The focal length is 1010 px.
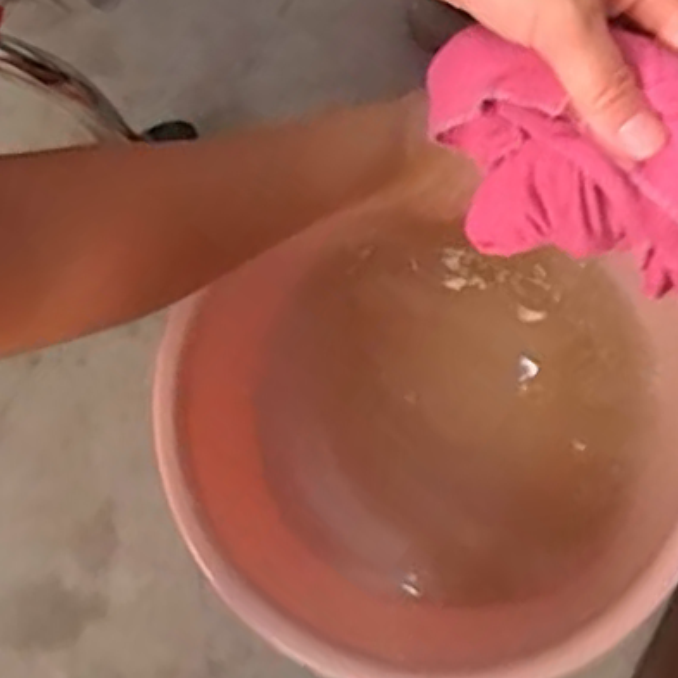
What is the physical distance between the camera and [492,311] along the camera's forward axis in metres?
0.730

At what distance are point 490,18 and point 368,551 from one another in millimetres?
522

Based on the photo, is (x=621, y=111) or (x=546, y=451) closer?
(x=621, y=111)

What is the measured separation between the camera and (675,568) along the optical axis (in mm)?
631

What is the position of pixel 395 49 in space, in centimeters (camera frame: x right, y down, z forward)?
(4.9, -25.0, 85.6)

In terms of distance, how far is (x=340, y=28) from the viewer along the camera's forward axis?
85.8cm

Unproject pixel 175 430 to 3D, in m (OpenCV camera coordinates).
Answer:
(-0.102, 0.057, 0.647)

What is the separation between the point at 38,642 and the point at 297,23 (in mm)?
536

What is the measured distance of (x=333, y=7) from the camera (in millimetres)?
859

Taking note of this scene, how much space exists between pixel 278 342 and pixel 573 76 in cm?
47.9

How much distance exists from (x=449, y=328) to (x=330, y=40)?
288mm

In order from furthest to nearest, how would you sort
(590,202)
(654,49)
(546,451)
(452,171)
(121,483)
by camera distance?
1. (121,483)
2. (546,451)
3. (452,171)
4. (590,202)
5. (654,49)

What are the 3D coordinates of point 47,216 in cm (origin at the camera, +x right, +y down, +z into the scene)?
(-11.4, -4.8, 40.2)

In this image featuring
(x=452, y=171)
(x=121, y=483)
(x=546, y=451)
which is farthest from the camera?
(x=121, y=483)

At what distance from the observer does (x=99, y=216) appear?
0.405 metres

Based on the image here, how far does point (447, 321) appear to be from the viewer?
74.2cm

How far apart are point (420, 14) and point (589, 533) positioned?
42.8cm

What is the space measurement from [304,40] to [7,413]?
39.0 cm

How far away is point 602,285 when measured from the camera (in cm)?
69.3

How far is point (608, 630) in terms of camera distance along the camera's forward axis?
620 millimetres

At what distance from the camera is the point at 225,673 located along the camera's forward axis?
0.764 metres

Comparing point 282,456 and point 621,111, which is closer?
point 621,111
